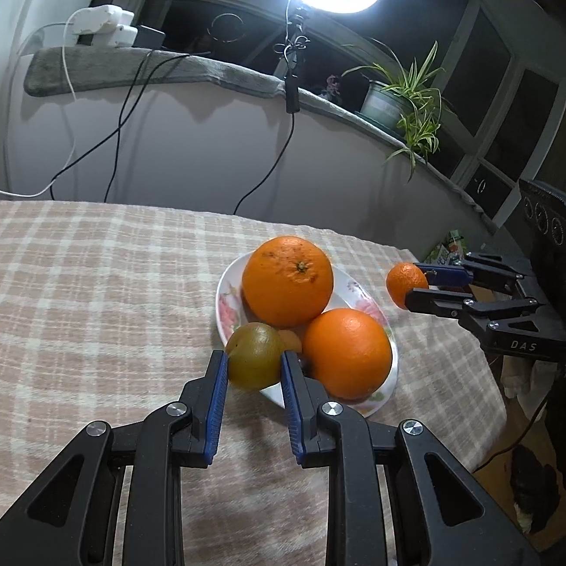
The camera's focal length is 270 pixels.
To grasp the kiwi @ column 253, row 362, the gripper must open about 24 millimetres.
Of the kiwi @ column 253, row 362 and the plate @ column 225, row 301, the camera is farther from the plate.
